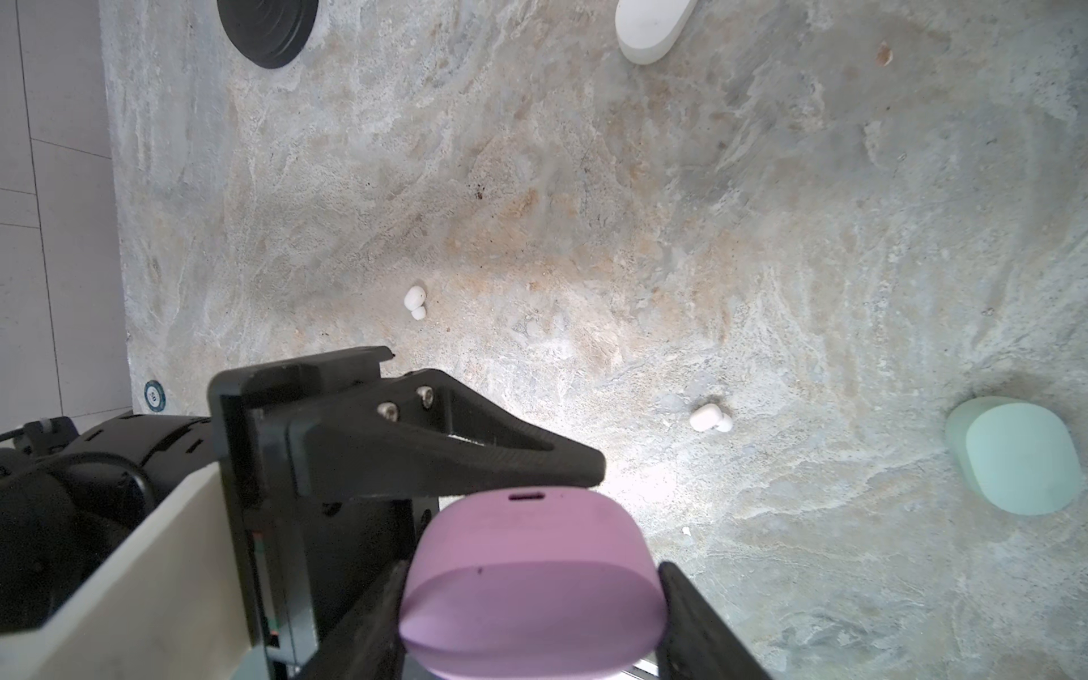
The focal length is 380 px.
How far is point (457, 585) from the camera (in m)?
0.076
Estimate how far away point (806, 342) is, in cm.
24.9
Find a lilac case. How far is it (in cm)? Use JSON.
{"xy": [530, 566], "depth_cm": 7.6}
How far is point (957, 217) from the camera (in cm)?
21.6
